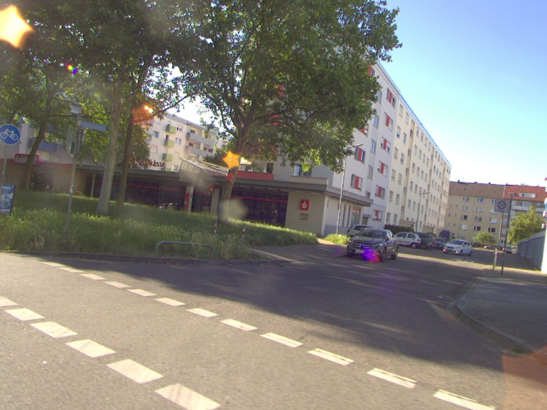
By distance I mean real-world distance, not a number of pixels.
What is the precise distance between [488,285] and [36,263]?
14.6m

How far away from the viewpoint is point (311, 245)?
918 inches

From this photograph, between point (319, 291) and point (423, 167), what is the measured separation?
68.5m

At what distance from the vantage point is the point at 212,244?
12934 millimetres

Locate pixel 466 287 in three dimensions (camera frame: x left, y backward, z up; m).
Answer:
(-6.75, -14.45, -2.76)

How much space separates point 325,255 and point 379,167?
3203 cm

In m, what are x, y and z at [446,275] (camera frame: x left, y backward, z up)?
(-7.17, -17.21, -2.83)

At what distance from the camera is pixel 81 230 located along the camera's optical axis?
1115cm

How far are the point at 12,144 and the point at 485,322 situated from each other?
43.7 ft

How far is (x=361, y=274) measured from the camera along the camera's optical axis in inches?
549

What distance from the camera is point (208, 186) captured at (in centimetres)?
4014

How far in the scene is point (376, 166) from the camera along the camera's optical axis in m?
48.2

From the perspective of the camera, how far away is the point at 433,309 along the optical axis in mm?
9156

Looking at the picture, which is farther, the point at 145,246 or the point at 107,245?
the point at 145,246

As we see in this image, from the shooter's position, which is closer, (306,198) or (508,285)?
(508,285)

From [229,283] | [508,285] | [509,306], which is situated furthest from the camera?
[508,285]

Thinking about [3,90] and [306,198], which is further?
[306,198]

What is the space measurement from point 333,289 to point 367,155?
121 feet

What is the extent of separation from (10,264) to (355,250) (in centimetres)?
1452

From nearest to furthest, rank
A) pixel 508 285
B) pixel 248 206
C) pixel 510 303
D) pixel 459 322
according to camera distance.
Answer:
pixel 459 322 → pixel 510 303 → pixel 508 285 → pixel 248 206

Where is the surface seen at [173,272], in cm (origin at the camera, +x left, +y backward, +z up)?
(222, -940, -146)

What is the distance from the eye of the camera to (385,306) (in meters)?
8.52

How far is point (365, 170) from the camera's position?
1757 inches
